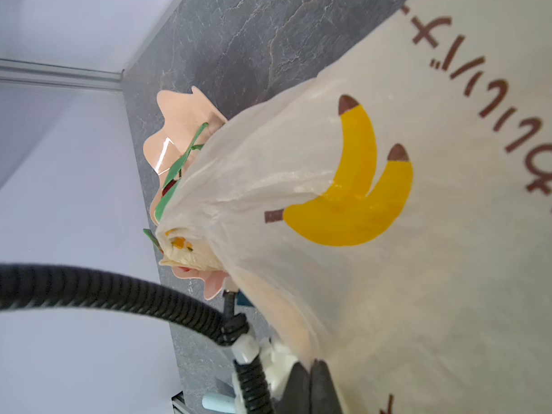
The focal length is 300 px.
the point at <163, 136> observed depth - 45.3 centimetres
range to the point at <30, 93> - 66.1 centimetres
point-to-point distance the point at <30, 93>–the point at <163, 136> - 40.5 centimetres
